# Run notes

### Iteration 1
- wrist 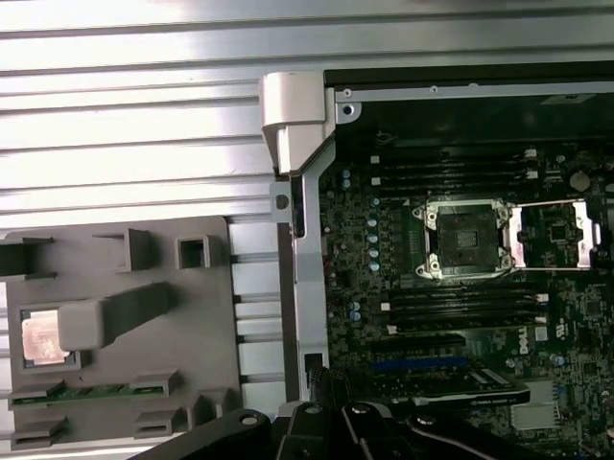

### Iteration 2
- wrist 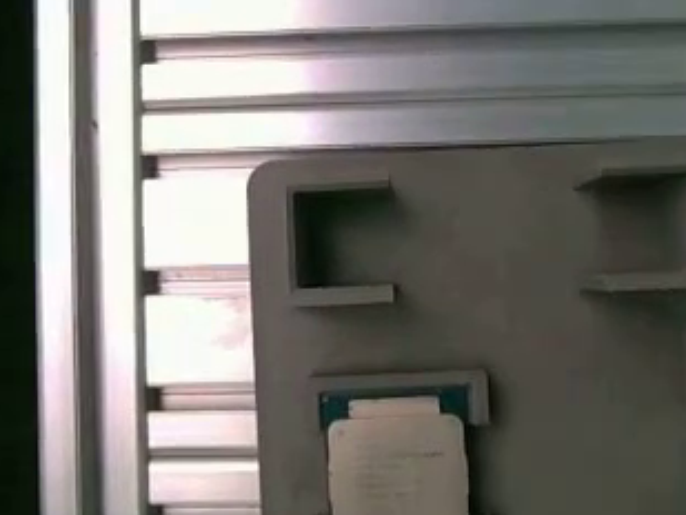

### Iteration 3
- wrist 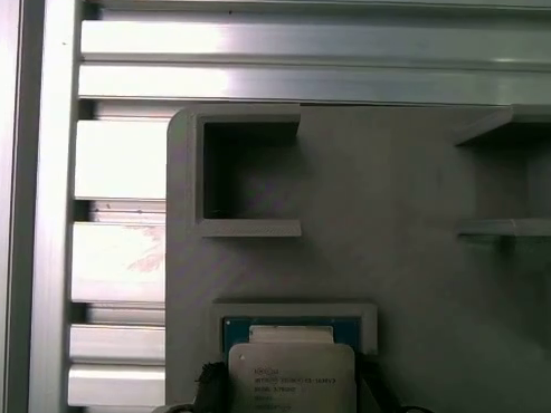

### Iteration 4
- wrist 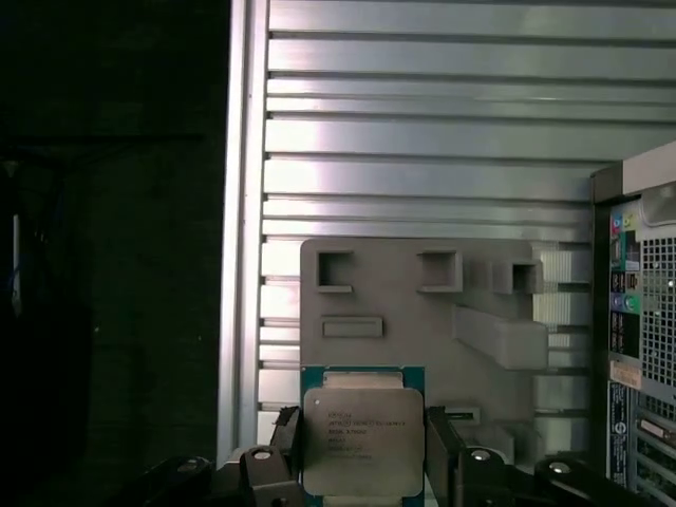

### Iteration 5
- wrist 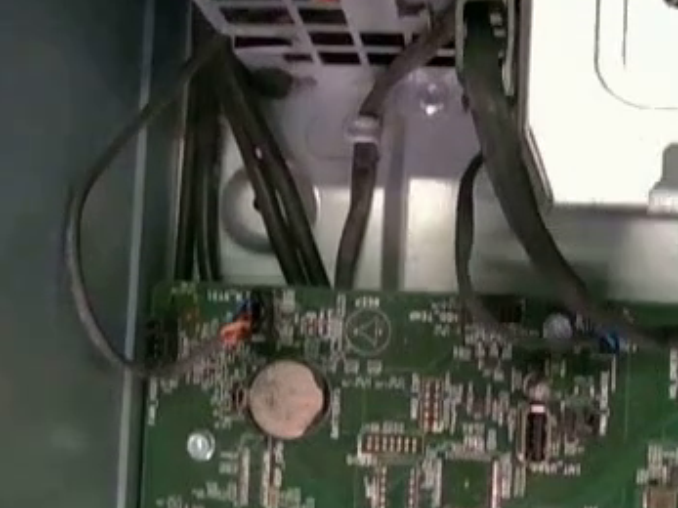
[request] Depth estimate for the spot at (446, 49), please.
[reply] 20.6 cm.
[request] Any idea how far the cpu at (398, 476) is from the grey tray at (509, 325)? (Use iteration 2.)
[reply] 6.1 cm.
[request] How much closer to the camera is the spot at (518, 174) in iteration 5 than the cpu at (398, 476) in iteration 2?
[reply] 13.8 cm.
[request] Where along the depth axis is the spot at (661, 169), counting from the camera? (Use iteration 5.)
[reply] 12.3 cm.
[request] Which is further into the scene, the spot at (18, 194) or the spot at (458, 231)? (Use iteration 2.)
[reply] The spot at (18, 194).
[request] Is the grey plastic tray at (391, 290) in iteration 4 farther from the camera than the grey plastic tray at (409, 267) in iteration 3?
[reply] Yes.
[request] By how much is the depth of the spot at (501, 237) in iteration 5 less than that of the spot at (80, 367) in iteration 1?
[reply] 13.4 cm.
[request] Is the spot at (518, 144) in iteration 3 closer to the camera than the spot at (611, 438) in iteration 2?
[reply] Yes.
